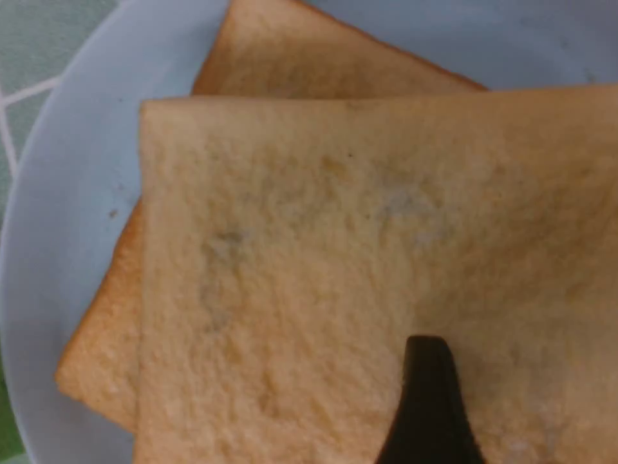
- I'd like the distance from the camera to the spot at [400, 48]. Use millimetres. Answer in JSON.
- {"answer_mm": 160}
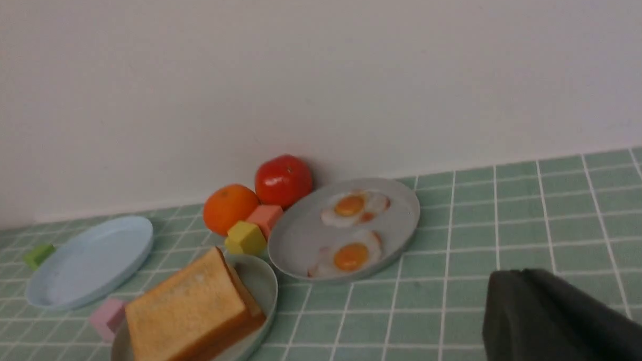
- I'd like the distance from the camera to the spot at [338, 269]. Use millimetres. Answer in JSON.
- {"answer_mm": 516}
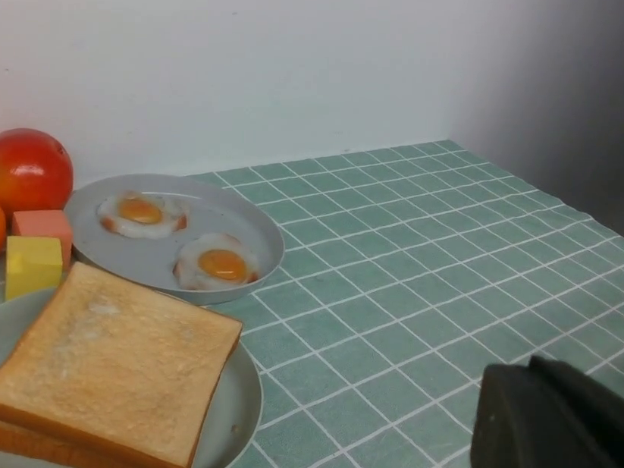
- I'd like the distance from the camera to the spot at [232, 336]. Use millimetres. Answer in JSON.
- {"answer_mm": 421}
